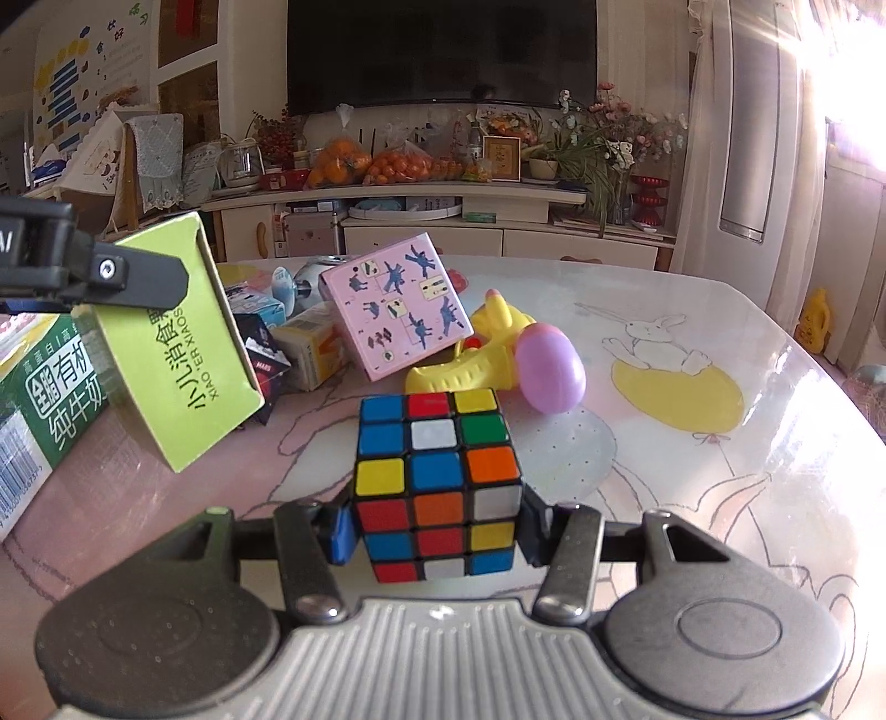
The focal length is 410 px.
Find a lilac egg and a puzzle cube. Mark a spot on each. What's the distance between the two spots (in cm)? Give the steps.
Lilac egg: pixel (549, 363), depth ≈ 21.7 cm
Puzzle cube: pixel (438, 478), depth ≈ 10.5 cm
Offset in the image plane ≈ 6.9 cm
Depth offset = 21.7 − 10.5 = 11.2 cm
Total distance = √(offset in the image plane² + depth offset²) = √(6.9² + 11.2²) = 13.2 cm
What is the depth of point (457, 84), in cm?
115.3
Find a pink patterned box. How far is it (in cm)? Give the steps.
Pixel: (395, 298)
Opposite edges: (340, 331), (448, 279)
Span in the image = √((448 − 340)² + (331 − 279)²) = 120 px
Actual span ≈ 6.7 cm
Depth = focal length × actual span / span in the image = 410 × 6.7 / 120 = 22.9 cm
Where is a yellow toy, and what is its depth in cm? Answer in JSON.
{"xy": [490, 366], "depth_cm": 23.0}
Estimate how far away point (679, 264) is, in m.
1.160
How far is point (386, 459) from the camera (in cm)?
11.1
